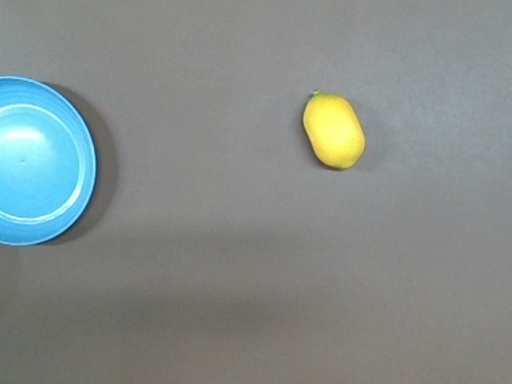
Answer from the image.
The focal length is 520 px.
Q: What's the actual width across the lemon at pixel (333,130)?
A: Maybe 6 centimetres.
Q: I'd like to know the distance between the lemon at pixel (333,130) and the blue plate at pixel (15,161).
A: About 39 centimetres.
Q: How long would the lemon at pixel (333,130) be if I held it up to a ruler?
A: Somewhere around 9 centimetres.
